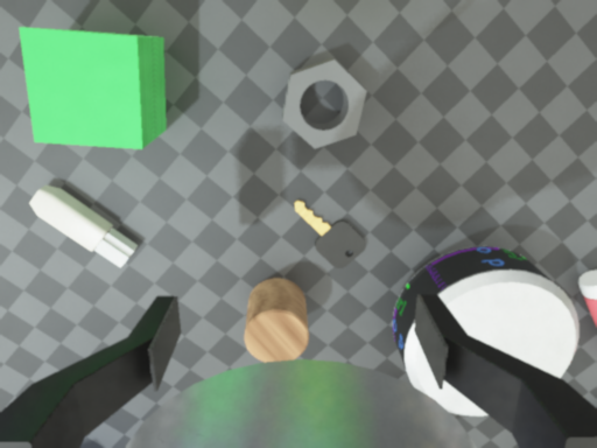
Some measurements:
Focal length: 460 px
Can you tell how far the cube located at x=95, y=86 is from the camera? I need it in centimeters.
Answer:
16.5
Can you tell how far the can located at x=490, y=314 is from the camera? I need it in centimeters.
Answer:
21.3
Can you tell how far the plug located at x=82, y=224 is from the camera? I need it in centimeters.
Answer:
21.4
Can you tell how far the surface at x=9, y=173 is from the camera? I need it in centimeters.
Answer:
21.5
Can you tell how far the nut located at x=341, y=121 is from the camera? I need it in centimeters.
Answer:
19.7
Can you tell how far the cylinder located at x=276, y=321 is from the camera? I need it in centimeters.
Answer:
21.3
